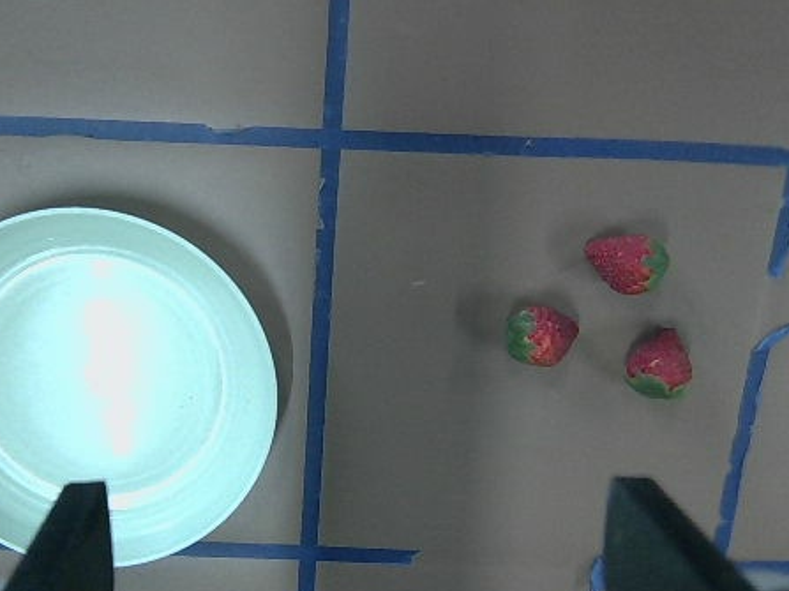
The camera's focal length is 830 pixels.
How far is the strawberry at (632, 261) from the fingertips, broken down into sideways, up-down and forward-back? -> Right by 5.8 inches, then up by 0.3 inches, then forward by 10.1 inches.
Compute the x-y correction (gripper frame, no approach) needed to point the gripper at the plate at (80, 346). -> Left by 5.2 inches, then down by 1.7 inches.
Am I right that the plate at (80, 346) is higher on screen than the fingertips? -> Yes.
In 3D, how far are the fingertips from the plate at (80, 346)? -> Around 12.2 inches.
